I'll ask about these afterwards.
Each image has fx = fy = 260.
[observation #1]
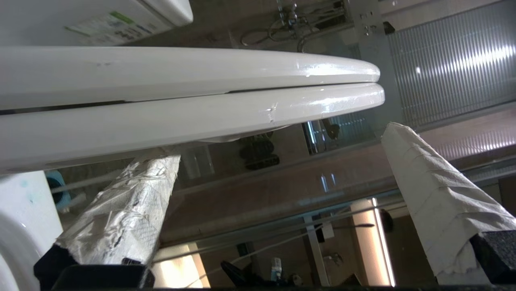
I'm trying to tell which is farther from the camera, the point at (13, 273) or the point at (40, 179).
The point at (40, 179).
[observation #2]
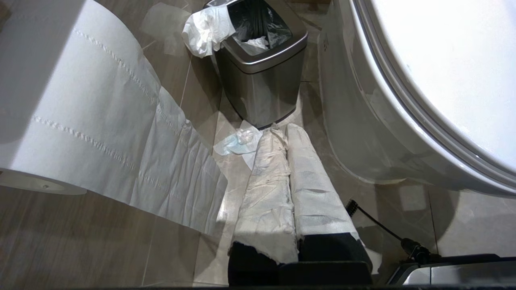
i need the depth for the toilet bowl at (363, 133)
54.6 cm.
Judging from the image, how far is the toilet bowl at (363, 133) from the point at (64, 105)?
52.5 cm.
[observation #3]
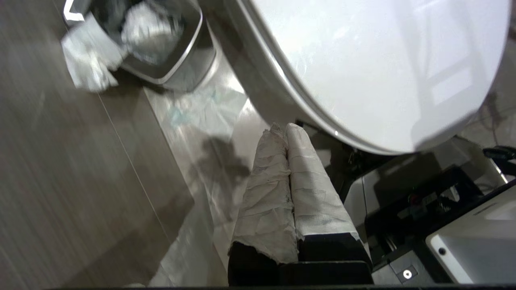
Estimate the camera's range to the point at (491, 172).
62.5 cm.
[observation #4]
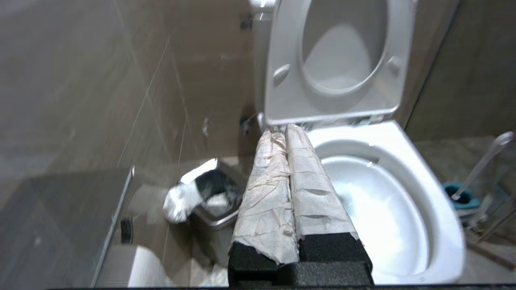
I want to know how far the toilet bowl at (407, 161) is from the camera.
64.0 cm.
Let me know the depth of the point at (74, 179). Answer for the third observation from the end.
12.7 cm.
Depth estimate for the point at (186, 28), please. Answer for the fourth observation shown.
102.8 cm.
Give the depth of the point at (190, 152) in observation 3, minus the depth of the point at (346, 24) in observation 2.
43.0 cm.
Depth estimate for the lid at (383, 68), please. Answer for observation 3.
38.9 cm.
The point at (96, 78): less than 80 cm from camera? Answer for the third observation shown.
Yes.
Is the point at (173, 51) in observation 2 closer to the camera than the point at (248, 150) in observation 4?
Yes.
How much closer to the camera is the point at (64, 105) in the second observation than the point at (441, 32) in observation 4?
93.0 cm.
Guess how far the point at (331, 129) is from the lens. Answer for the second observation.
76.3 cm.
